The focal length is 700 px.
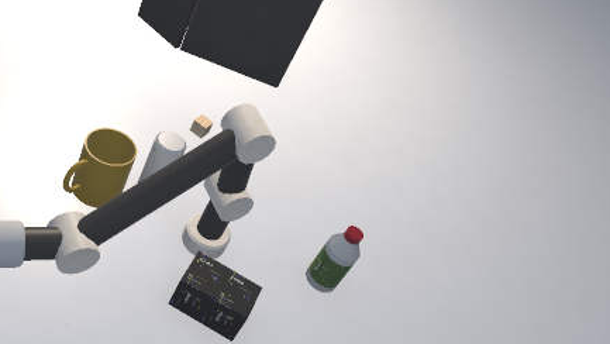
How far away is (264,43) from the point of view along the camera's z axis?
1529 millimetres

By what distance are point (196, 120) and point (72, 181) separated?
30.2 cm

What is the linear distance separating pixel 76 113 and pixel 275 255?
1.492 feet

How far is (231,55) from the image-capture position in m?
1.554

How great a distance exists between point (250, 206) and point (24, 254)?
1.168 ft

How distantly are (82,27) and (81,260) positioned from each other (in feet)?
2.266

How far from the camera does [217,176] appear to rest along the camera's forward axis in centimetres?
109.5

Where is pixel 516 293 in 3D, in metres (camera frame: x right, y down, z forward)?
(0.426, 0.246, 1.459)

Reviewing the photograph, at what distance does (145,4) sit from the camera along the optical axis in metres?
1.542

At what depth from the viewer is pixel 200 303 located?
1.047m

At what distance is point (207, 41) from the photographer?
1532 millimetres

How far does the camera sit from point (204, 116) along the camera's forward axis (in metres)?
1.378

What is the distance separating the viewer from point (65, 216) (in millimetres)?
949

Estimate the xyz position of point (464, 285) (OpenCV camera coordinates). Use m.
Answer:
(0.311, 0.223, 1.407)

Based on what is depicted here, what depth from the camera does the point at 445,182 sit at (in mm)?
1631

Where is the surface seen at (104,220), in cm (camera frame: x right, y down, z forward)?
(-27.7, 6.7, 94.7)
